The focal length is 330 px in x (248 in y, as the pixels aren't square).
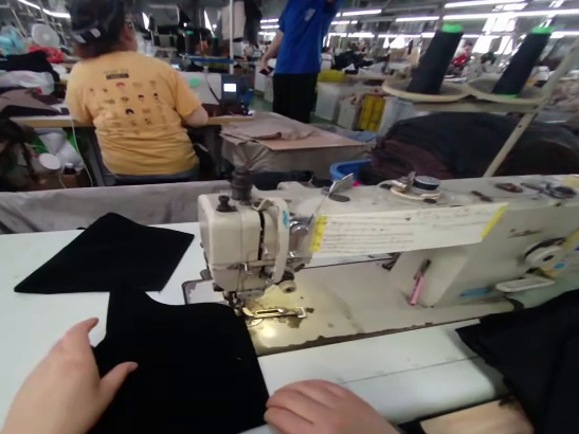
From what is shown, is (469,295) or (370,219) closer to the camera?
(370,219)

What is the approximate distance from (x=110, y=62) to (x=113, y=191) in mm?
700

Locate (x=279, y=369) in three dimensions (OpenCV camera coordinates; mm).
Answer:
(-10, 231, 341)

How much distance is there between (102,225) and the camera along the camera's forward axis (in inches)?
22.92

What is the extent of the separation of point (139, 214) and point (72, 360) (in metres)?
0.817

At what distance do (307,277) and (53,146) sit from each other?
1604 millimetres

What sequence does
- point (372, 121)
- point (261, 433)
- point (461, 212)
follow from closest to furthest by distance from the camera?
point (261, 433), point (461, 212), point (372, 121)

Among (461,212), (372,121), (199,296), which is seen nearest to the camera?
(461,212)

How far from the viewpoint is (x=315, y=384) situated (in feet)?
0.922

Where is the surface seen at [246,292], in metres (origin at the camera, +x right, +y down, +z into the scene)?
(-0.050, 0.117, 0.369)

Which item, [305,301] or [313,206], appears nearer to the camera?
[313,206]

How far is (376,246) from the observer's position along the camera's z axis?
0.349m

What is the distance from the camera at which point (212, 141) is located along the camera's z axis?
85.66 inches

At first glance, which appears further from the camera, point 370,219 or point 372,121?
point 372,121

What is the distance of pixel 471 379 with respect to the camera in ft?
1.212

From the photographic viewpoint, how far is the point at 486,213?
37.4cm

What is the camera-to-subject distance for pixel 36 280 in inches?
16.84

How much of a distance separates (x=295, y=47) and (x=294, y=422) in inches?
127.06

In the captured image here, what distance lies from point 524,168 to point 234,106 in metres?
1.430

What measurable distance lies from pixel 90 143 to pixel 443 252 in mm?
1996

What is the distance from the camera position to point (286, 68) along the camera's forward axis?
295.0cm

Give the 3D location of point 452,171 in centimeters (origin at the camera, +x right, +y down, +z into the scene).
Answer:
(41.6, -14.5, 94.5)

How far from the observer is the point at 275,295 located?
0.467 metres
